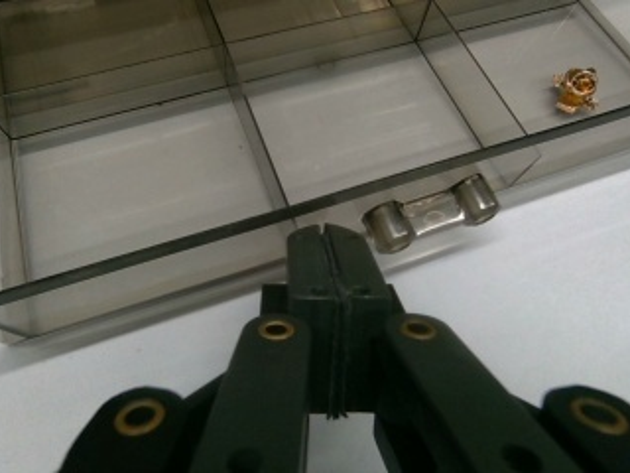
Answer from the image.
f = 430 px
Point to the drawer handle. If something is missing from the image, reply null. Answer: (432, 211)
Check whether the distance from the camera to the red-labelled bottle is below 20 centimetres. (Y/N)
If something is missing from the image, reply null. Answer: null
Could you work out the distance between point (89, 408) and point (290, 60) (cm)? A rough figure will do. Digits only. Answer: 13
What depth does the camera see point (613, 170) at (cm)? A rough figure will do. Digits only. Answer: 15
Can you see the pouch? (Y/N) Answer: N
